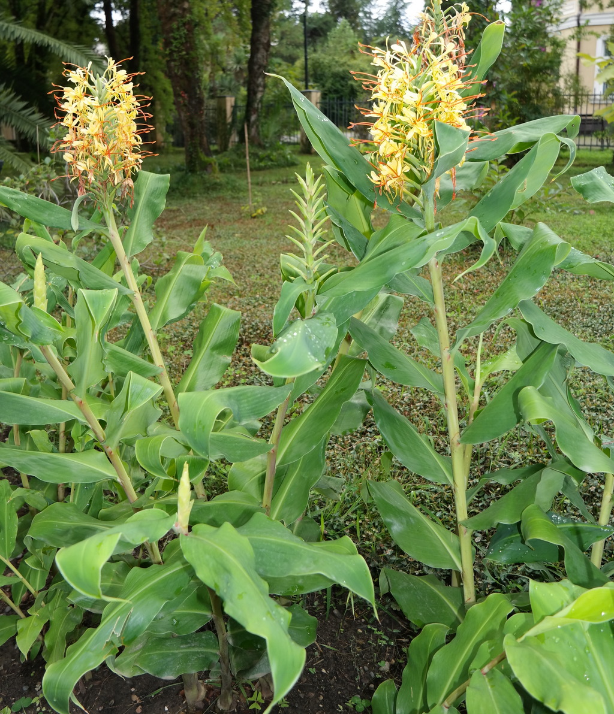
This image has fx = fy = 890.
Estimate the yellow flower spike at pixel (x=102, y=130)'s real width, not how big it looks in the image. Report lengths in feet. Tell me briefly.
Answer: Just about 0.6 feet.
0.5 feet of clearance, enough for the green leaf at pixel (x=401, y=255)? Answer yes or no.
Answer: Yes
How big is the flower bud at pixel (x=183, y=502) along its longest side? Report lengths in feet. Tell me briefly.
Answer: About 0.4 feet, I think.
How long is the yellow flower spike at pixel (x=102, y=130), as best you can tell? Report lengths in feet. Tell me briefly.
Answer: 0.9 feet.
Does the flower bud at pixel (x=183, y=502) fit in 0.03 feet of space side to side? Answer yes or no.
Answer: No
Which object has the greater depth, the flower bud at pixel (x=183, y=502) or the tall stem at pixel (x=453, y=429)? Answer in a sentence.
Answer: That's the tall stem.
